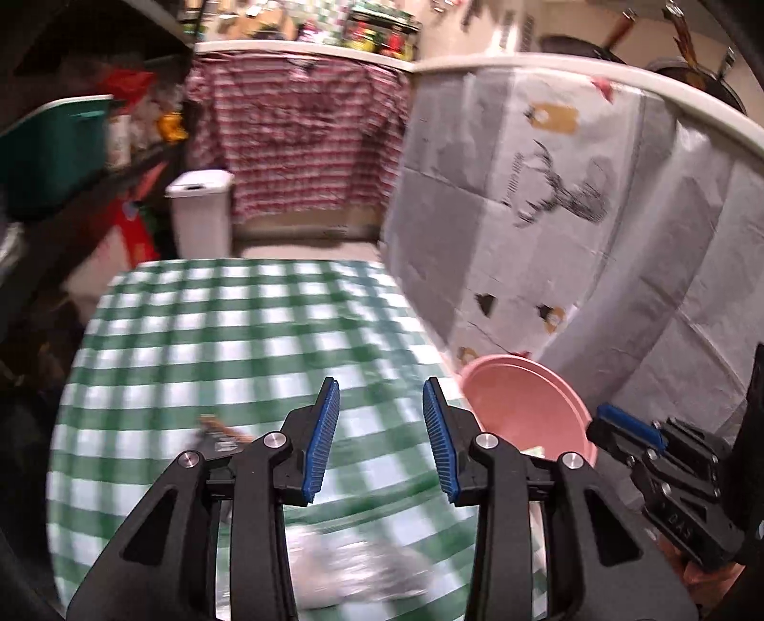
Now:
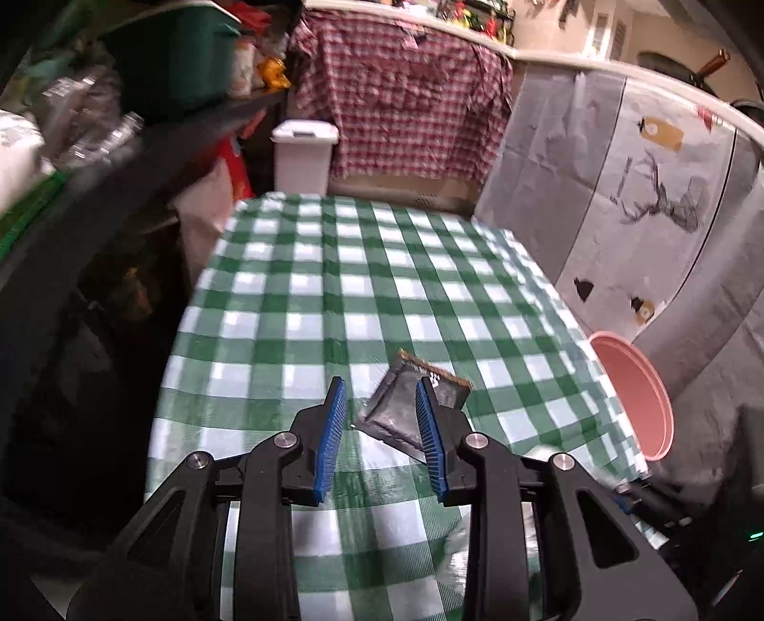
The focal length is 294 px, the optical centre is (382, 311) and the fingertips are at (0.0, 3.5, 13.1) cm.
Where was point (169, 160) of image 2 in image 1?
[44, 256]
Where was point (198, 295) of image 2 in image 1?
[74, 375]
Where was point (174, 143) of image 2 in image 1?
[47, 239]
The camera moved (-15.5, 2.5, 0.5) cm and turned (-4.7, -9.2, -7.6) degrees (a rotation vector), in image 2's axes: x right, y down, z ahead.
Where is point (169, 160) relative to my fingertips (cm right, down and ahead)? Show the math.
In image 1: (44, 256)
Lens distortion: too large to triangulate
Estimated depth ≈ 17.8 cm
Right of the camera ≈ -18.4 cm
Down from the camera ≈ -12.9 cm
From the fingertips = (right, down, depth) − fingertips = (-18.4, -12.9, 17.8) − (0.0, 3.5, 13.1) = (-18.4, -16.4, 4.7) cm
Between the fingers? no
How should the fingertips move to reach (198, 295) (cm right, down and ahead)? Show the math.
In image 1: (74, 375)
Lens distortion: too large to triangulate
Estimated depth ≈ 25.0 cm
Right of the camera ≈ -18.3 cm
Down from the camera ≈ -1.5 cm
From the fingertips = (right, down, depth) − fingertips = (-18.3, -1.5, 25.0) − (0.0, 3.5, 13.1) = (-18.3, -5.0, 11.9) cm
Between the fingers? no
